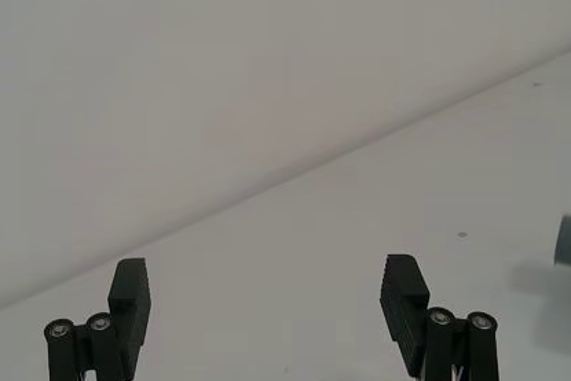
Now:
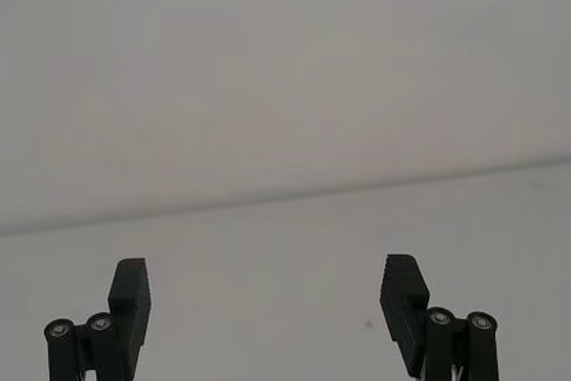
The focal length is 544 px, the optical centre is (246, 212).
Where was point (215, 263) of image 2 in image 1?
[250, 238]
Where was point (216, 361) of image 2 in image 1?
[304, 312]
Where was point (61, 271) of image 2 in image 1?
[84, 306]
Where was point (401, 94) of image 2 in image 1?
[368, 23]
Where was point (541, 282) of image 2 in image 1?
out of view
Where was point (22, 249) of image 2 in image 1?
[29, 303]
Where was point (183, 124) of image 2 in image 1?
[170, 108]
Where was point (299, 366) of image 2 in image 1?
hidden
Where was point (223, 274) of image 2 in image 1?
[264, 243]
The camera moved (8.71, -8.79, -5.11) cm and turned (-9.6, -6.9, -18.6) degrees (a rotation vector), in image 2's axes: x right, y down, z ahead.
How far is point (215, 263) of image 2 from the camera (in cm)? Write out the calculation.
Same point in image 1: (250, 238)
Lens distortion: small
With the camera's turn undone = (250, 238) rotated by (9.6, 6.9, 18.6) degrees = (321, 158)
Shift in x = 321 - 215 = 106 px
Pixels from centre = 321 - 246 = 75 px
Depth = (focal length × move right - pixels from centre × move ahead) / shift = (544 × 8.71 - 75 × (-5.11)) / 106 = (4738.24 - (-383.25)) / 106 = 5121.49 / 106 = 48.3 cm
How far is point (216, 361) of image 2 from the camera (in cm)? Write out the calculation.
Same point in image 1: (304, 312)
Lens distortion: small
With the camera's turn undone = (304, 312) rotated by (9.6, 6.9, 18.6) degrees = (348, 246)
Shift in x = 348 - 216 = 132 px
Pixels from centre = 348 - 246 = 102 px
Depth = (focal length × move right - pixels from centre × move ahead) / shift = (544 × 8.71 - 102 × (-5.11)) / 132 = (4738.24 - (-521.22)) / 132 = 5259.46 / 132 = 39.8 cm
